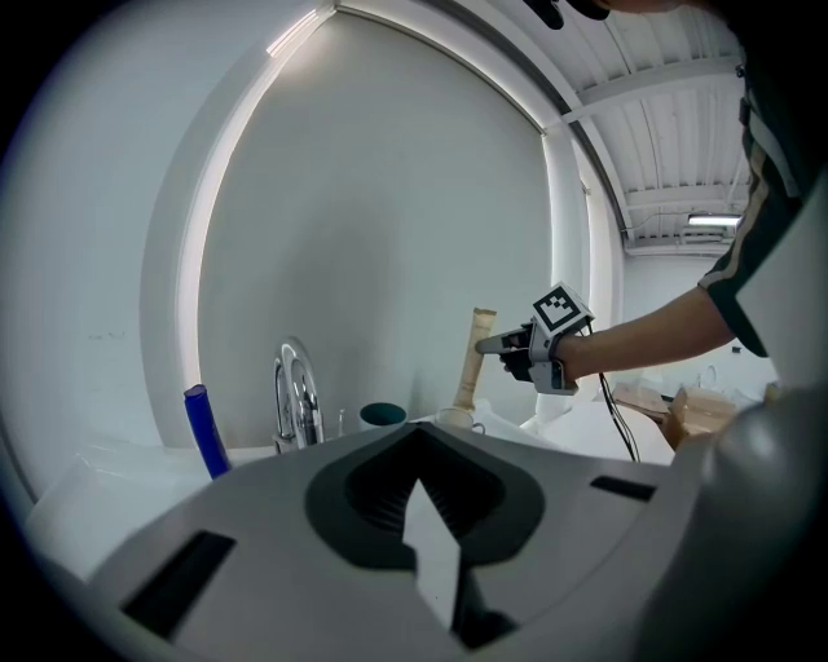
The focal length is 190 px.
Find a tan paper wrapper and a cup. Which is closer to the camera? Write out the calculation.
Tan paper wrapper: pixel (484, 318), depth ≈ 36.4 cm
Cup: pixel (378, 414), depth ≈ 31.0 cm
Depths: 31.0 < 36.4
Closer: cup
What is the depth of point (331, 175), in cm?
37.9
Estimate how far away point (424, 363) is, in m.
0.584
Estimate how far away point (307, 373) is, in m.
0.137
